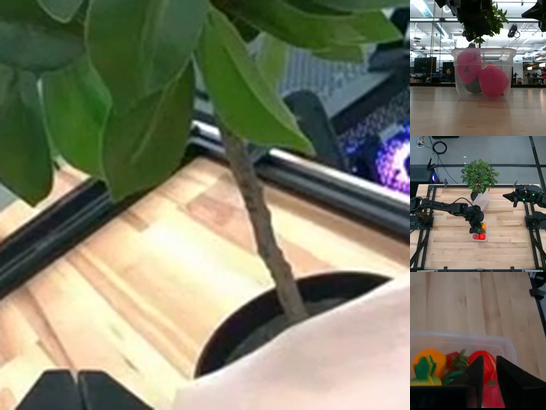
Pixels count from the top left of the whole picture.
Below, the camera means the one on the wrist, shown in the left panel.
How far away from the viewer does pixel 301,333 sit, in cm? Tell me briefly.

Relative to the camera, pixel 301,333 sits at a depth of 35.8 centimetres.

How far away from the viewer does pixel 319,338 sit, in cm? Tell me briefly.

Relative to the camera, pixel 319,338 sits at a depth of 35.4 centimetres.

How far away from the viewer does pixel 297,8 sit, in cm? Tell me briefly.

Relative to the camera, pixel 297,8 sits at a depth of 20.6 centimetres.

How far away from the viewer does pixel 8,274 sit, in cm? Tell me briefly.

Relative to the camera, pixel 8,274 sits at a depth of 73.2 centimetres.

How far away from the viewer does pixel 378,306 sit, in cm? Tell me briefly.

Relative to the camera, pixel 378,306 sits at a depth of 35.9 centimetres.

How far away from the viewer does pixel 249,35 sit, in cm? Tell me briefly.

Relative to the camera, pixel 249,35 sits at a depth of 22.9 centimetres.

